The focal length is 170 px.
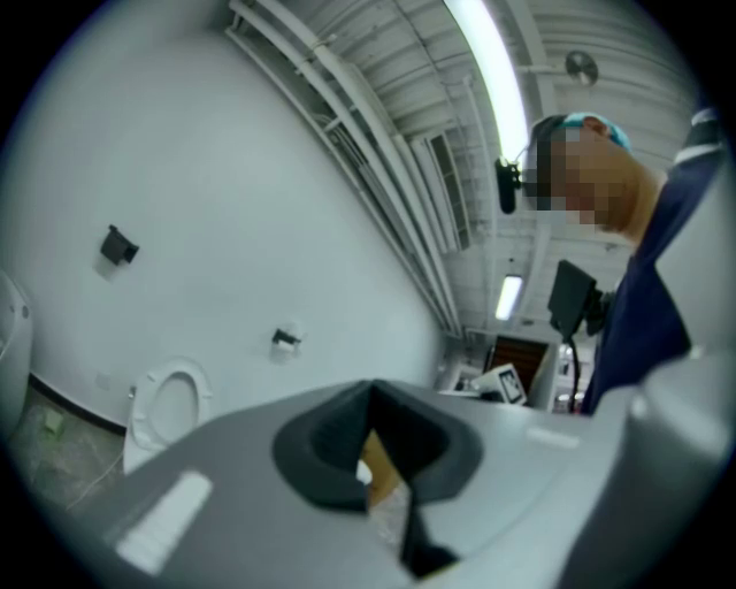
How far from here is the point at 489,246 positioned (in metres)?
1.795

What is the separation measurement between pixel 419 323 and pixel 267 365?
7.629 ft

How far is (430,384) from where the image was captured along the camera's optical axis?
3748mm

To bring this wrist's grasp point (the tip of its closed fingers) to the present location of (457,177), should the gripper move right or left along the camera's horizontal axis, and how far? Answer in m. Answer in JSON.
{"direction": "right", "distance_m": 0.723}

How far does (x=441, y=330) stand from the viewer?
12.529ft

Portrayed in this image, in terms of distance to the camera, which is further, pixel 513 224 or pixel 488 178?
pixel 513 224

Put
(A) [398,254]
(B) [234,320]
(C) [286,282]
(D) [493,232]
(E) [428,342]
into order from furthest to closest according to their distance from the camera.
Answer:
(E) [428,342]
(A) [398,254]
(D) [493,232]
(C) [286,282]
(B) [234,320]

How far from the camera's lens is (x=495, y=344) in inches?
135.47

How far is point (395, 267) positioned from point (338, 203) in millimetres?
1034

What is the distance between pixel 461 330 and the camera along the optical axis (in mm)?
3549

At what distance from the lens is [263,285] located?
0.991m

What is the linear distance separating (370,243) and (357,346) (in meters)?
1.056

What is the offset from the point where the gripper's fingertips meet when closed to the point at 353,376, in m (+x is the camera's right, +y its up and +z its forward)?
(-0.163, -0.801, 1.579)

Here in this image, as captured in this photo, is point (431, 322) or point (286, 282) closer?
point (286, 282)

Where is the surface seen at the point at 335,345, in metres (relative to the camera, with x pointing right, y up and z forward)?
(-0.294, -0.454, 1.478)

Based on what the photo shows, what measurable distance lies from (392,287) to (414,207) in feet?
3.142

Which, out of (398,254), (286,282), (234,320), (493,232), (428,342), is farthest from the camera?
(428,342)

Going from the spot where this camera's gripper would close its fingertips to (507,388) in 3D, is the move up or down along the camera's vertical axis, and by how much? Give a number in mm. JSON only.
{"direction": "down", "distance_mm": 77}

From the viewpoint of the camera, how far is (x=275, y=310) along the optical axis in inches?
41.83

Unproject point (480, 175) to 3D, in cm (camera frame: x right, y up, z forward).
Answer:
(99.2, 106.0, 121.0)

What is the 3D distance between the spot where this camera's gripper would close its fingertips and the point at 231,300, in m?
1.086

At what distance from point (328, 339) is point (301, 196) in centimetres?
114.5

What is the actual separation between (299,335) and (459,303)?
291.3 centimetres

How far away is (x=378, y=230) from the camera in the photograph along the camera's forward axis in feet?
5.923

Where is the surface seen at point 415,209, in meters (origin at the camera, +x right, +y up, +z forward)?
(0.421, 0.755, 1.436)

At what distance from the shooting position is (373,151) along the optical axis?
3.619 feet

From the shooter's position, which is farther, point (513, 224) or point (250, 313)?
point (513, 224)
